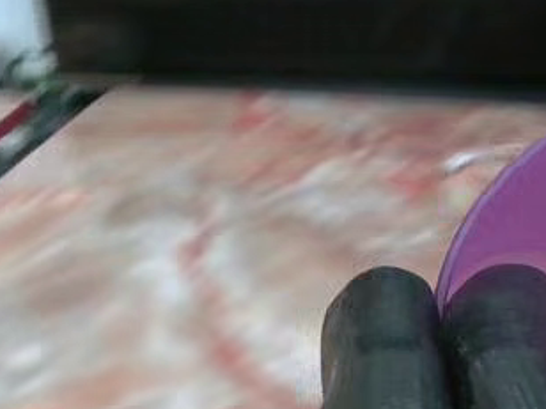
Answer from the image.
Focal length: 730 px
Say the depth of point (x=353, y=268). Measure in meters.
Approx. 0.490 m.
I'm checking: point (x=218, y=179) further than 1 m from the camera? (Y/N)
N.
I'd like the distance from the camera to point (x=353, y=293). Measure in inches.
Approx. 4.1 in.
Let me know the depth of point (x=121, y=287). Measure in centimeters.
Approx. 47.8 cm.
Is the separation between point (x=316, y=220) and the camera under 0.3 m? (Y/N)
N.
